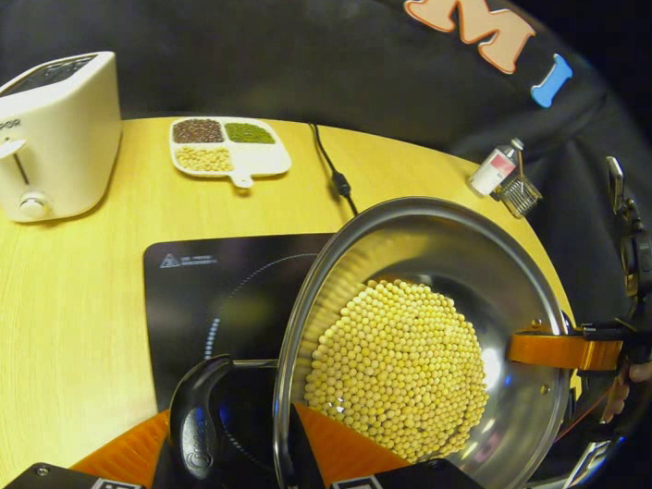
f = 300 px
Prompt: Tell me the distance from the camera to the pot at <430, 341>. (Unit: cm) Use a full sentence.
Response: The distance from the camera to the pot at <430, 341> comes out to 21.6 cm.

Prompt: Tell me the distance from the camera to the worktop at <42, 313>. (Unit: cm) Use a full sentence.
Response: The distance from the camera to the worktop at <42, 313> comes out to 14.3 cm.

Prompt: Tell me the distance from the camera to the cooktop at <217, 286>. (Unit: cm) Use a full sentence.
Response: The distance from the camera to the cooktop at <217, 286> comes out to 18.7 cm.

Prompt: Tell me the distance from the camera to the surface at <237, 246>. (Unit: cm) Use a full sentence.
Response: The distance from the camera to the surface at <237, 246> comes out to 21.4 cm.

